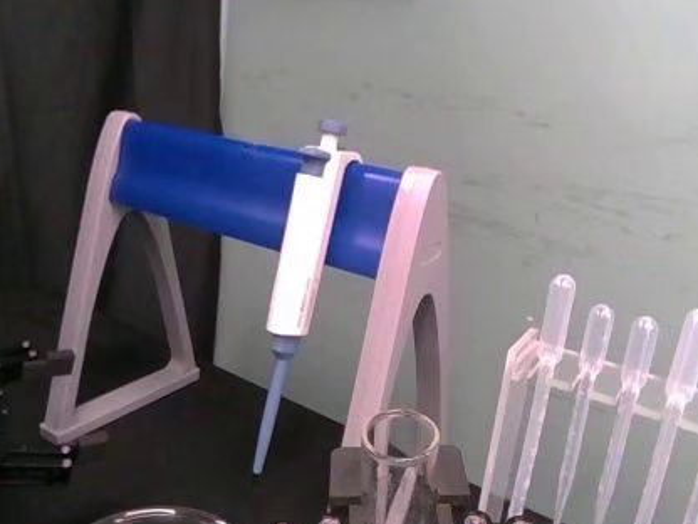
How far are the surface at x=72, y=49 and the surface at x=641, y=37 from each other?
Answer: 66.5 centimetres
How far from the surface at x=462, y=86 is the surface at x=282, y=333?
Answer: 49.3 centimetres
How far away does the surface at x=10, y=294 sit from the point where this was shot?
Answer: 84.3 centimetres
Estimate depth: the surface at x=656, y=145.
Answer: 69.2 centimetres
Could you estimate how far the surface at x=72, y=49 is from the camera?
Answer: 82.1 centimetres
